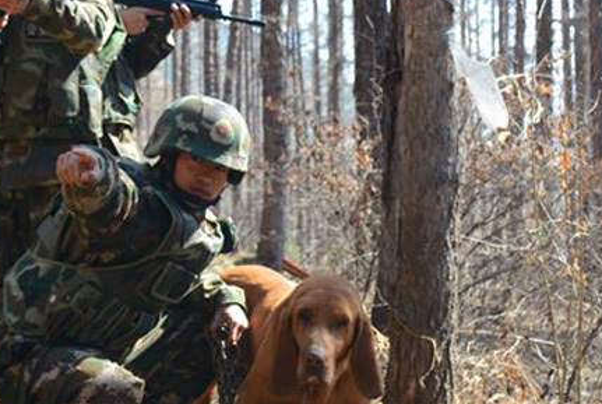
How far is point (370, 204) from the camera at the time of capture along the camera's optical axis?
9.92 m

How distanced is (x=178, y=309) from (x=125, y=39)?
6.34 feet

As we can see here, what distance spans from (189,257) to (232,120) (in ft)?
1.96

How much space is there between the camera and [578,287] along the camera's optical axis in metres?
5.74

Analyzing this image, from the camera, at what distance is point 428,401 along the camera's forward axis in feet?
20.7

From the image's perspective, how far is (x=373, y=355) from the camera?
188 inches

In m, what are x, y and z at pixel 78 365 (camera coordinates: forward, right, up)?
(4.57, -0.86, -0.64)

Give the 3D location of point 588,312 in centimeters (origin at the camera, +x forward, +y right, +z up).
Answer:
(715, 168, -64)

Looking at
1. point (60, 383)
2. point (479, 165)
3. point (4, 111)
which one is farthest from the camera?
point (479, 165)

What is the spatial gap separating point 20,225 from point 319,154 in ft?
19.9

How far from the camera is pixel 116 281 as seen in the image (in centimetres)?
485

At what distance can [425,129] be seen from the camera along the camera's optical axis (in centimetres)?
633

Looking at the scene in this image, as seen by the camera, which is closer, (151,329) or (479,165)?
(151,329)

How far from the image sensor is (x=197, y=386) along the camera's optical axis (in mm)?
5126

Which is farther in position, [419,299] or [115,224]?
[419,299]

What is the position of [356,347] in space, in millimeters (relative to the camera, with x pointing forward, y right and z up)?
(4768, 218, -575)

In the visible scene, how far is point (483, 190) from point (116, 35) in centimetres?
404

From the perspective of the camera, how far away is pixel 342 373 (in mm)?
4776

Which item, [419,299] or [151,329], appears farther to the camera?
[419,299]

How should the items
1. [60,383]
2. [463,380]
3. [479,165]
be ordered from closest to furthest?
[60,383] → [463,380] → [479,165]

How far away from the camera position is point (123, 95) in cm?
631

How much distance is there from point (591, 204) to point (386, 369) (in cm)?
160

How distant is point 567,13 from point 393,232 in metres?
24.1
